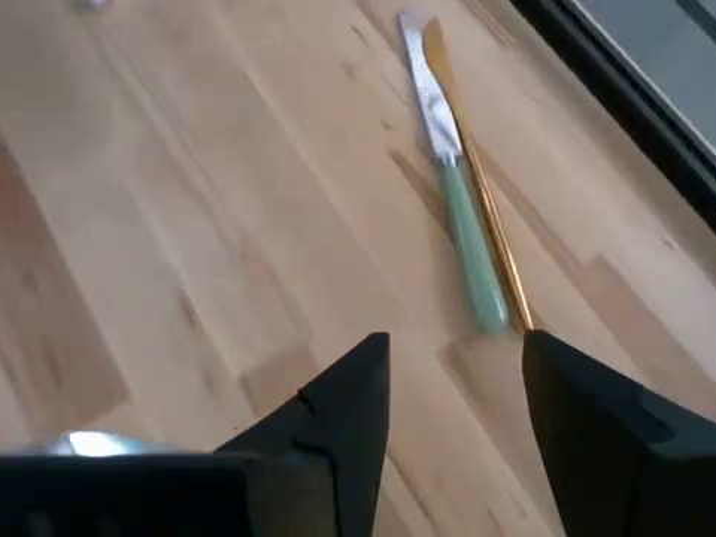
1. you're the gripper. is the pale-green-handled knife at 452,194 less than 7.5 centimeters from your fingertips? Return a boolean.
False
